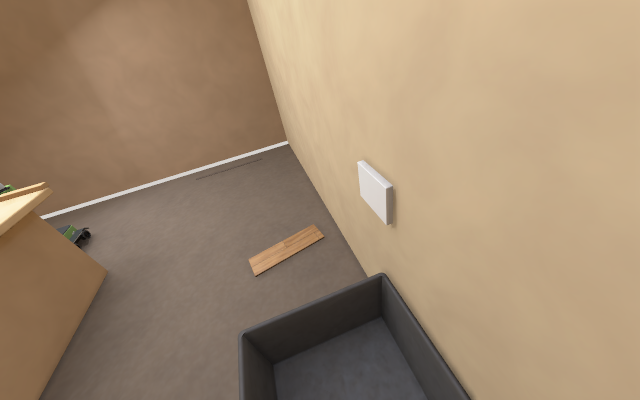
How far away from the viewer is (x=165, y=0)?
2813mm

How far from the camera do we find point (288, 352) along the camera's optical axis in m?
1.35

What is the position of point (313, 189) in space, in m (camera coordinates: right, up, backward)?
(-0.081, 0.130, -2.813)

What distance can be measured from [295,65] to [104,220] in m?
3.44

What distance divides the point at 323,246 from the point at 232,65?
306.2 cm

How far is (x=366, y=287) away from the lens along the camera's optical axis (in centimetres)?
127.3

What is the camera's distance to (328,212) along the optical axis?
2.42 meters

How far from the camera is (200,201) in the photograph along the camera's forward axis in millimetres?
3090

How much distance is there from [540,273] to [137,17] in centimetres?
432.0

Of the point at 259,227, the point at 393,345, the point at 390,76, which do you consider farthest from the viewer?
the point at 259,227

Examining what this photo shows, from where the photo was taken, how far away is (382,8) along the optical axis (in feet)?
1.92

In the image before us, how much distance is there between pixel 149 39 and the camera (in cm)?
295.4

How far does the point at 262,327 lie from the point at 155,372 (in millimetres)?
963

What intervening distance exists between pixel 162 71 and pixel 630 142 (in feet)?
13.89

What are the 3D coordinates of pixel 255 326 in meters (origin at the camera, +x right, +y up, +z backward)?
(-0.334, -0.654, -1.173)

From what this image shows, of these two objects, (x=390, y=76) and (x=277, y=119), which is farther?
(x=277, y=119)

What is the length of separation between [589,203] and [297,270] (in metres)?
1.79

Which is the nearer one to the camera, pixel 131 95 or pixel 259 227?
pixel 259 227

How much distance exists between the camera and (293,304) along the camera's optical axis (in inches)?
66.03

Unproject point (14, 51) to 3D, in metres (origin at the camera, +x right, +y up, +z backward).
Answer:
(-3.579, 1.740, -2.658)

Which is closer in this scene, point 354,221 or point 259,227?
point 354,221

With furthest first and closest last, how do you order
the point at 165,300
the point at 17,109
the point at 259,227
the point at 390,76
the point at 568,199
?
the point at 17,109 > the point at 259,227 > the point at 165,300 > the point at 390,76 > the point at 568,199

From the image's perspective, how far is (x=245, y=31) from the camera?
3.21 meters
